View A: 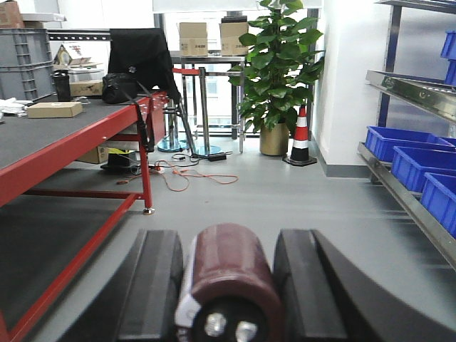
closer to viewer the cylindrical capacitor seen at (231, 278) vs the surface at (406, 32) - the cylindrical capacitor seen at (231, 278)
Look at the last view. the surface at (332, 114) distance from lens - 2.67 m
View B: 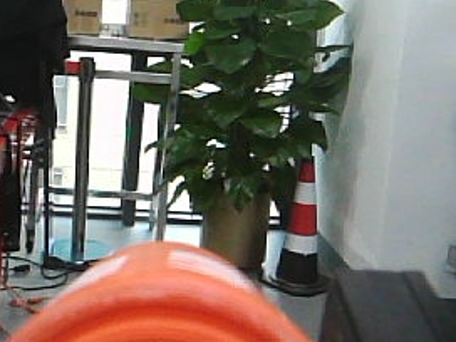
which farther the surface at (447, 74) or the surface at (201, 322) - the surface at (447, 74)
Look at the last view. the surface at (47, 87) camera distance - 2.50 m
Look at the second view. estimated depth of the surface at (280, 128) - 3.03 m
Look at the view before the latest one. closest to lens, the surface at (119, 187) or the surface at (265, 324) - the surface at (265, 324)
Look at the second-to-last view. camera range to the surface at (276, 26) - 3.02 m
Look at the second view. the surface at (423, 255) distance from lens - 2.98 m
